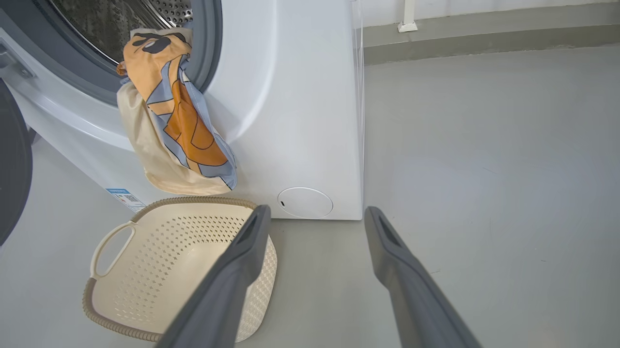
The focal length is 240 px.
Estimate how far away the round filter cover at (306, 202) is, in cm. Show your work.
Actual size ≈ 10.3 cm
Opposite edges: (278, 201), (333, 204)
Apparent size = √((333 − 278)² + (204 − 201)²) = 55 px
Distance from the camera = focal length × actual size ÷ apparent size = 240 × 10.3 ÷ 55 = 44.9 cm
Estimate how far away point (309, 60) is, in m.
0.245
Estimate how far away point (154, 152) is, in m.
0.338
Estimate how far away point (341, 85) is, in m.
0.261
